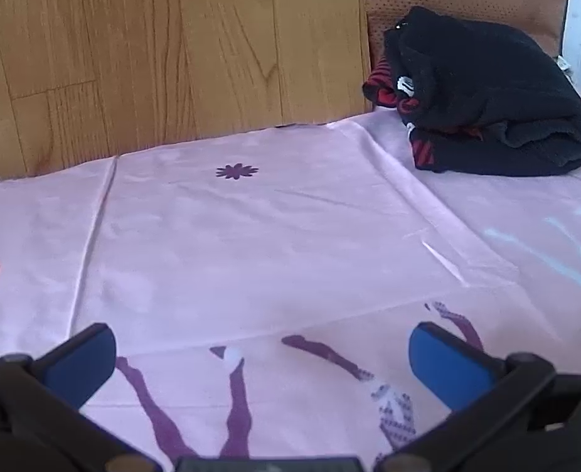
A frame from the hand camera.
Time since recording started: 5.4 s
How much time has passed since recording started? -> 5.4 seconds.
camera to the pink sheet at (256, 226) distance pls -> around 310 mm
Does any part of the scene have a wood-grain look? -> Yes, the surface at the upper left has a wood-grain look.
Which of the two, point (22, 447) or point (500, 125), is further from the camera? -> point (500, 125)
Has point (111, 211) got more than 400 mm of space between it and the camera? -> nope
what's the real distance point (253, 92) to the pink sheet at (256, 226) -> around 201 mm
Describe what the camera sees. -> A pale pink or lavender sheet with dark purple markings is spread out below the camera, and a pile of dark folded fabric with some red stripes sits on it at the upper right. Behind it is a wood-grain surface. Two black gripper fingers with blue pads reach in from the lower corners.
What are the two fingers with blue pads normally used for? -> Gripping and picking up objects.
